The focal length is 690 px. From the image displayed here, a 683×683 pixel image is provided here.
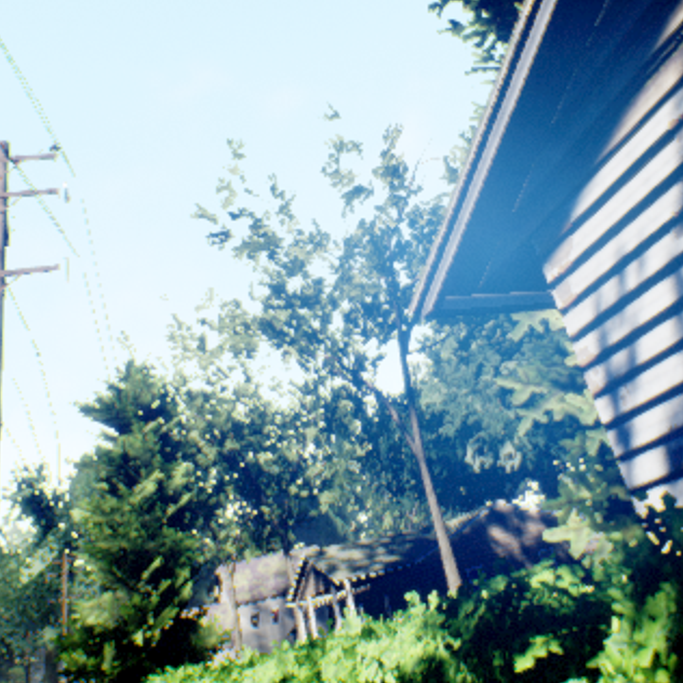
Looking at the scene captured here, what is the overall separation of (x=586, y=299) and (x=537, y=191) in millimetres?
1030

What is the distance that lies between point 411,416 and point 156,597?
43.5ft

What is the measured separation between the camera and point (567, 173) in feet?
16.8

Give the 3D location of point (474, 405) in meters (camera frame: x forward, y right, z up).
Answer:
(51.78, 10.02, -4.35)

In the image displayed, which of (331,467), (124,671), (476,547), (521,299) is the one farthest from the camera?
(331,467)

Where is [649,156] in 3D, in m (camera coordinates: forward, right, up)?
(4.33, 2.06, 1.24)

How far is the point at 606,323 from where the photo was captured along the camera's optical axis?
16.1 feet

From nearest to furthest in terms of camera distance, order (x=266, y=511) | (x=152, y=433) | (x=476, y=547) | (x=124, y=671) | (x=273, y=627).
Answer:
(x=124, y=671) → (x=152, y=433) → (x=476, y=547) → (x=266, y=511) → (x=273, y=627)

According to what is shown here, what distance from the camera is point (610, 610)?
10.3 feet

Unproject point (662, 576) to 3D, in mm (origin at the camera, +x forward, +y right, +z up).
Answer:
(2513, 1141, -805)

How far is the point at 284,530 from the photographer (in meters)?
58.6

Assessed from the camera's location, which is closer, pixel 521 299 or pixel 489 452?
pixel 521 299

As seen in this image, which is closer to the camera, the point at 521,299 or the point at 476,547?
the point at 521,299

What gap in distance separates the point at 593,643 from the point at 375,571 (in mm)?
37486

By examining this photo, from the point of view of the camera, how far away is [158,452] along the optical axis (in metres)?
35.1

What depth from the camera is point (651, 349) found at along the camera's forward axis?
4.54m

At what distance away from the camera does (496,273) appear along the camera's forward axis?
6.17 meters

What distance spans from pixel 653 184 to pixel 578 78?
1122 millimetres

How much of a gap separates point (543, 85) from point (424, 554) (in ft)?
124

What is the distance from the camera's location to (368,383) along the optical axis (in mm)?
36533

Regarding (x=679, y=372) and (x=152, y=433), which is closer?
(x=679, y=372)

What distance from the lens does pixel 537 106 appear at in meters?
5.05

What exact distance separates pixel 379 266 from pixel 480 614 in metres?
29.1
